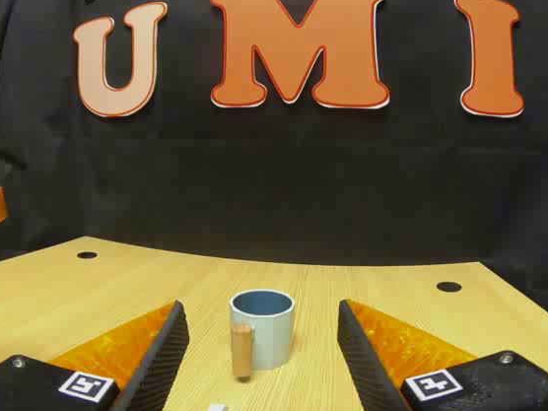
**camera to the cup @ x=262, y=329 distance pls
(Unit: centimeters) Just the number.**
29.9

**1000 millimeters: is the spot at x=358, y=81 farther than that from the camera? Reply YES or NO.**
NO

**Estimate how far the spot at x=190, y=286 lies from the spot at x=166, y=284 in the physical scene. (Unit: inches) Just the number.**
1.9

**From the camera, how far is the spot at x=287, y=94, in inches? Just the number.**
21.8

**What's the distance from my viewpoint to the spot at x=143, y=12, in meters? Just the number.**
0.524

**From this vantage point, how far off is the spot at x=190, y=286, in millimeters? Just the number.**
530

